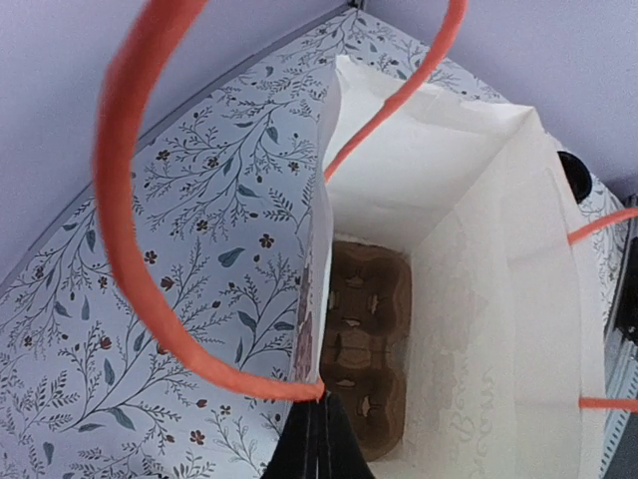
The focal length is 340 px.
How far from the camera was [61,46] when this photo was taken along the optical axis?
0.251 meters

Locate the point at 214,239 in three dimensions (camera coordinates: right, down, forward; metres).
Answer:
(-0.119, 0.006, 0.387)

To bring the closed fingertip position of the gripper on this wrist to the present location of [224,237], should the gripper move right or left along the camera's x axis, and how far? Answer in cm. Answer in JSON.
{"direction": "left", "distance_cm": 10.7}

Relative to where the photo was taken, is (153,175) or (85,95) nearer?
(85,95)

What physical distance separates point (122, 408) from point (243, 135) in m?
0.378

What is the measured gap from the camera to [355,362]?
314 millimetres

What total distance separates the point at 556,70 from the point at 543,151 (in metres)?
0.460

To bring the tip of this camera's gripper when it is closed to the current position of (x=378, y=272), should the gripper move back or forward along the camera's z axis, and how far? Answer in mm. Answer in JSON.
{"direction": "forward", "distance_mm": 254}

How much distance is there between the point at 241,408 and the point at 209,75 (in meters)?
0.465

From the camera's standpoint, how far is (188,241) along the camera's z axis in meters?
0.383

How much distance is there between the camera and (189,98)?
466 mm

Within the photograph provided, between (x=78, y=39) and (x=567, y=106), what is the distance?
758mm

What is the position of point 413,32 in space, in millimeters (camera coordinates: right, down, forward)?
(202, -421, 604)

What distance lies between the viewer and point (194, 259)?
0.375m

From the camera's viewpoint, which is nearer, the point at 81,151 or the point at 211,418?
the point at 211,418

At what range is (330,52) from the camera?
52.8cm

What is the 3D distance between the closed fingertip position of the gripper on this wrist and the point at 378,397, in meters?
0.236

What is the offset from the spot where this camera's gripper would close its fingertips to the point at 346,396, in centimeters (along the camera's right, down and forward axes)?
(2.9, 10.4, 20.8)

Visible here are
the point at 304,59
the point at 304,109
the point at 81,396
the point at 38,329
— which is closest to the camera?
the point at 81,396

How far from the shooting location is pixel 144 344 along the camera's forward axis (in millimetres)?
333

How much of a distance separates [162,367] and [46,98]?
1.080ft

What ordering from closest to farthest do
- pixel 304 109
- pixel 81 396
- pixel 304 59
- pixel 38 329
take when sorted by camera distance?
pixel 81 396 → pixel 38 329 → pixel 304 109 → pixel 304 59

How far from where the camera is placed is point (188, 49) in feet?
1.329

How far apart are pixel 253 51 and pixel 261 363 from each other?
1.577 ft

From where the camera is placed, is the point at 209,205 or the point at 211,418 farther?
the point at 209,205

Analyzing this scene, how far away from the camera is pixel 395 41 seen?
1.831 ft

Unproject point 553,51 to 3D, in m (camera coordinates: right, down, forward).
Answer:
(0.416, -0.320, 0.435)
